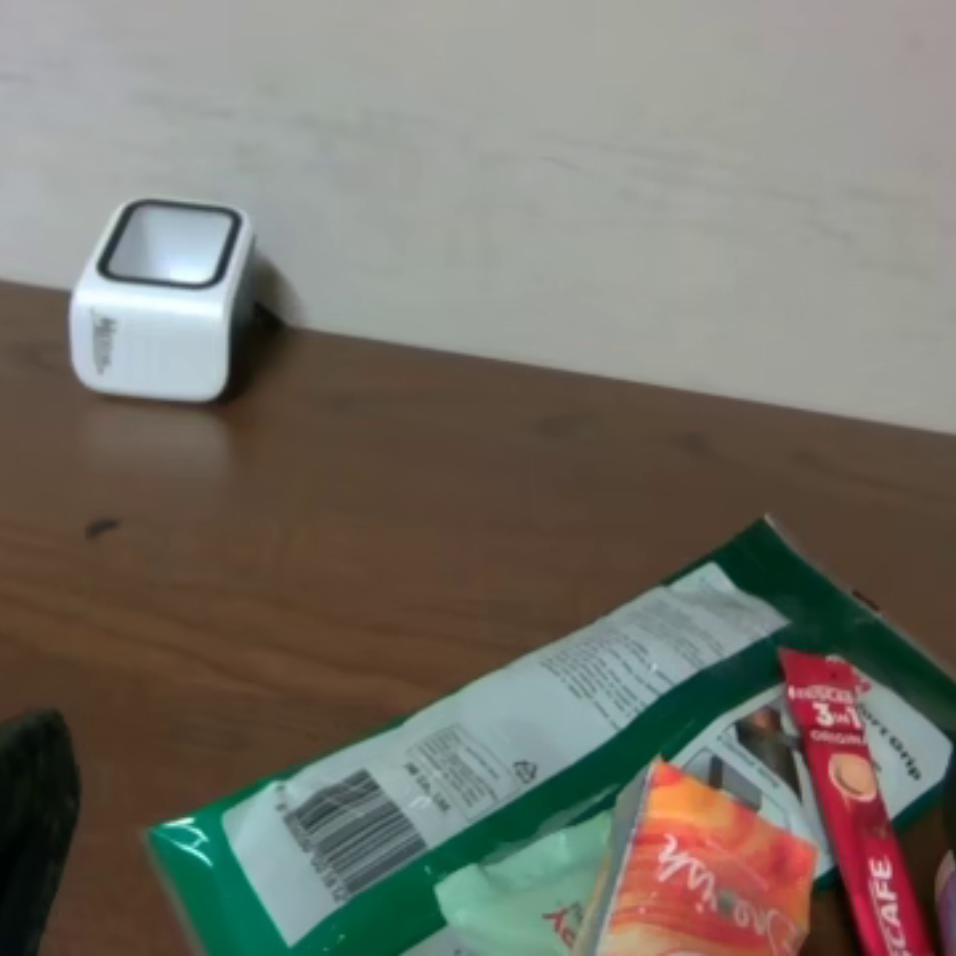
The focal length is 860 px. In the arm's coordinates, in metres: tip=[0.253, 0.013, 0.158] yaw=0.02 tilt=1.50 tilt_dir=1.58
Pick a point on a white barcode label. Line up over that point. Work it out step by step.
White barcode label: at (354, 832)
Where the gripper would land: below the picture
Error right in the picture: about -0.033 m
Error up in the picture: about 0.108 m
Picture right, in the arm's axes = (cos(yaw), sin(yaw)) = (cos(0.02), sin(0.02)) = (1.000, 0.020)
Picture up, in the arm's axes = (-sin(yaw), cos(yaw)) = (-0.020, 1.000)
Move = error right * picture right + error up * picture up = -0.033 * (1.000, 0.020) + 0.108 * (-0.020, 1.000) = (-0.035, 0.107) m
New position = tip + move = (0.253, 0.013) + (-0.035, 0.107) = (0.218, 0.120) m
Length of the move = sqrt((-0.035)^2 + 0.107^2) = 0.113 m
Already lined up (within 0.02 m)? 0.113 >= 0.02, so no
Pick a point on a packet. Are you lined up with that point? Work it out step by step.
Packet: at (707, 872)
Where the gripper would land: below the picture
Error right in the picture: about 0.058 m
Error up in the picture: about 0.070 m
Picture right, in the arm's axes = (cos(yaw), sin(yaw)) = (cos(0.02), sin(0.02)) = (1.000, 0.020)
Picture up, in the arm's axes = (-sin(yaw), cos(yaw)) = (-0.020, 1.000)
Move = error right * picture right + error up * picture up = 0.058 * (1.000, 0.020) + 0.070 * (-0.020, 1.000) = (0.057, 0.071) m
New position = tip + move = (0.253, 0.013) + (0.057, 0.071) = (0.310, 0.084) m
Length of the move = sqrt(0.057^2 + 0.071^2) = 0.091 m
Lined up (within 0.02 m)? 0.091 >= 0.02, so no
